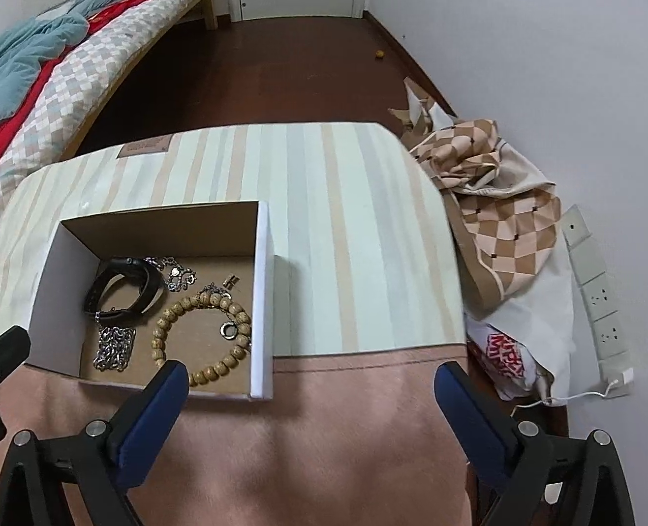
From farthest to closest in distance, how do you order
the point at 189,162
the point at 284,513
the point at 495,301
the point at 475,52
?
the point at 475,52 > the point at 495,301 > the point at 189,162 > the point at 284,513

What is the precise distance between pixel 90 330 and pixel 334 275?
8.65 inches

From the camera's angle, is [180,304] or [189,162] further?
[189,162]

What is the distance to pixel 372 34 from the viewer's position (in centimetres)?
151.6

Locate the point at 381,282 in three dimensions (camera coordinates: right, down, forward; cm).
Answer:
(4.6, 1.5, 24.3)

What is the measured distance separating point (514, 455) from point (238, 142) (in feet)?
1.127

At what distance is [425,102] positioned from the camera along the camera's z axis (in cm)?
72.3

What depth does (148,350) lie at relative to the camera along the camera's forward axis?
0.202 m

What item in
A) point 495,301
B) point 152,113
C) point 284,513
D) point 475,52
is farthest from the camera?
point 152,113

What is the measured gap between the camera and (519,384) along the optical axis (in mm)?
502

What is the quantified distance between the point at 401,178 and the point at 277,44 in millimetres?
1575

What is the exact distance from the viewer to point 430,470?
0.579 ft

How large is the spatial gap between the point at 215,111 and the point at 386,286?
1.100 meters

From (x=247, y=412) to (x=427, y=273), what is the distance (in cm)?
18.4

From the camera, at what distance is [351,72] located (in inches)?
47.83

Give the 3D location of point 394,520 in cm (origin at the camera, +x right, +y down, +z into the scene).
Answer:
(5.5, 18.6, 15.7)

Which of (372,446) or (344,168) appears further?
(344,168)

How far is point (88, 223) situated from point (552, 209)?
2.446 feet

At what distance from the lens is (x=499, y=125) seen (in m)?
0.750

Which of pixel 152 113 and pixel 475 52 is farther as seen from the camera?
pixel 152 113

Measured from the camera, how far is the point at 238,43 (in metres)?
1.357

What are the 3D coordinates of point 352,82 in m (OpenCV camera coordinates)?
(0.130, -0.795, 1.164)

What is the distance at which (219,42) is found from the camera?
54.41 inches
